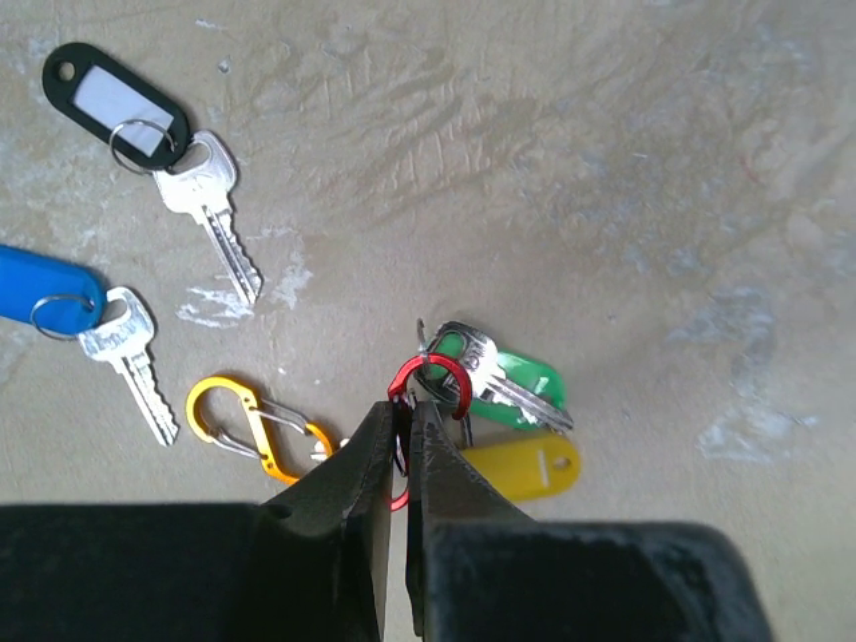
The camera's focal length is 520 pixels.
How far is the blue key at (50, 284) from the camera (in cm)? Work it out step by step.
Real span ≈ 2.2 cm
Edge pixels: (38, 327), (57, 260)
Span in pixels = sqrt((57 - 38)^2 + (327 - 260)^2) = 70 px
Depth = focal length * real span / span in pixels = 520 * 2.2 / 70 = 16.3 cm
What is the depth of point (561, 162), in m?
0.155
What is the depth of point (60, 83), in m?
0.155
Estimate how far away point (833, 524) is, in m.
0.168
